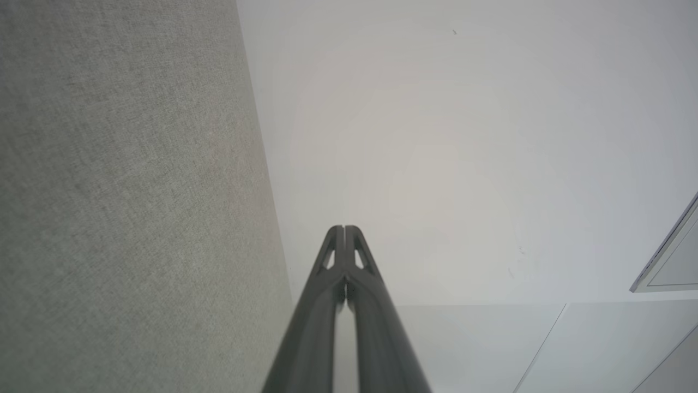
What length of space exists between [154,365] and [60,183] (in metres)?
0.13

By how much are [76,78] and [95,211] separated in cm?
6.8

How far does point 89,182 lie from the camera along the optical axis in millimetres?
133

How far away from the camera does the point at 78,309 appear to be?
12.8cm

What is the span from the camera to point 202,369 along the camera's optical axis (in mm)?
223

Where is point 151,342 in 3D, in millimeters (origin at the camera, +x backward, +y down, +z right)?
(-172, 89, -133)

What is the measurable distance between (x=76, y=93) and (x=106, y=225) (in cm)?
7.0

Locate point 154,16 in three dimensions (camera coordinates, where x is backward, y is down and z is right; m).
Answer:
(-0.177, -0.135, -0.137)

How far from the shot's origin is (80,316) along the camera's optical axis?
5.08 inches

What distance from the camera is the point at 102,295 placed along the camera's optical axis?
140mm

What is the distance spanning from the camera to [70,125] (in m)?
0.12

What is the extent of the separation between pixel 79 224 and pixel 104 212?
0.01 meters

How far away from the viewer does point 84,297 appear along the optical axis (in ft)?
0.43

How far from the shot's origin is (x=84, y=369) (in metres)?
0.13

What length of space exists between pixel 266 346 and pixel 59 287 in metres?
0.32

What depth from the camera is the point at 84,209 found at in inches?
5.16

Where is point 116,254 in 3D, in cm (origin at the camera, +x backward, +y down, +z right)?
(-14.9, 2.6, -13.5)
